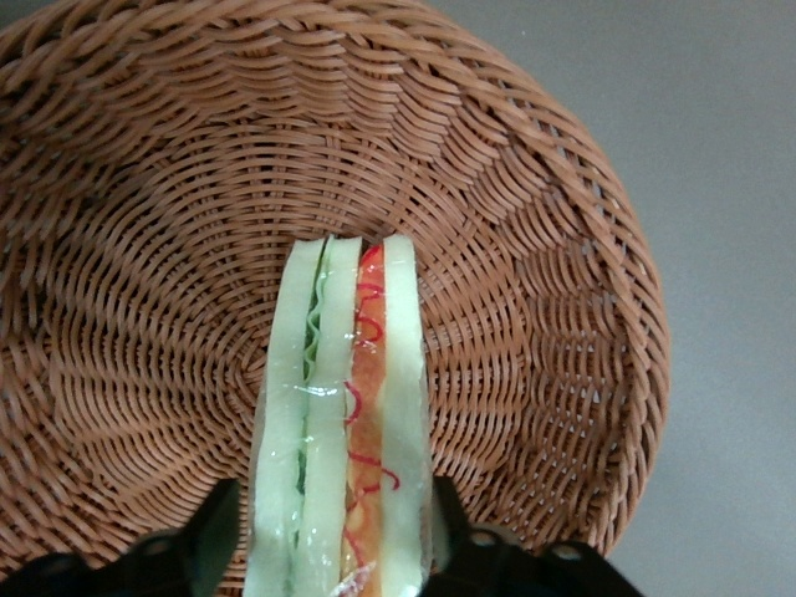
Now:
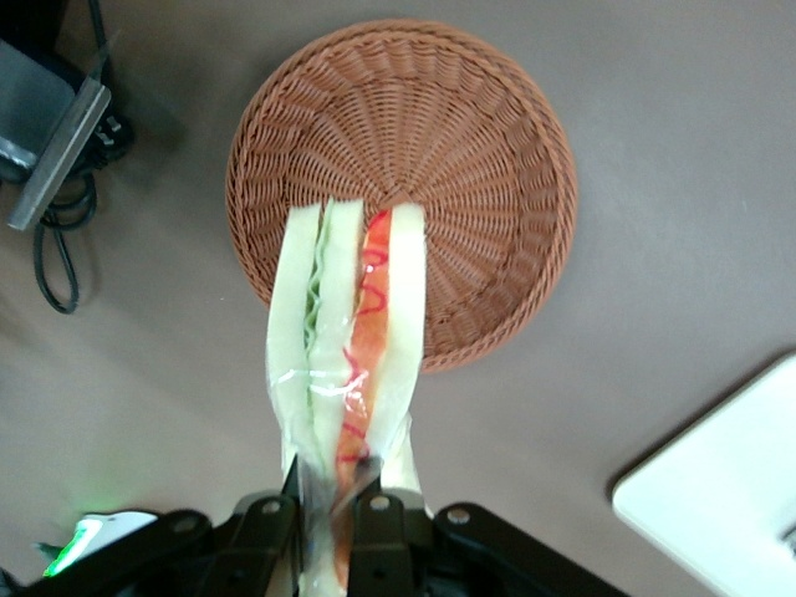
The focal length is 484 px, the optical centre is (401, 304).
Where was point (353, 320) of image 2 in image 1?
moved
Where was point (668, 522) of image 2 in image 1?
out of view
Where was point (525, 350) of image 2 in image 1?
out of view
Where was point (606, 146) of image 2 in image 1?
[681, 299]
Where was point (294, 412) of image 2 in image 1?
moved
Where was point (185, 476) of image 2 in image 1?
out of view
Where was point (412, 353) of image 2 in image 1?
moved
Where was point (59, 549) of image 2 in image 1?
out of view
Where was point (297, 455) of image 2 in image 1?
moved
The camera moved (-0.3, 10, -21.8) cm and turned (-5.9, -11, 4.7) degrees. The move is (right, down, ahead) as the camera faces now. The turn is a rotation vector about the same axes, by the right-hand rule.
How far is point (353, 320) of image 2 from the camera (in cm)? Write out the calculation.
Match in image 1: it moved, so can't triangulate
Estimated depth ≈ 14.8 cm
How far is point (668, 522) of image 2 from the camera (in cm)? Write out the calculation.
Match in image 1: out of view, so can't triangulate
Estimated depth ≈ 55.6 cm
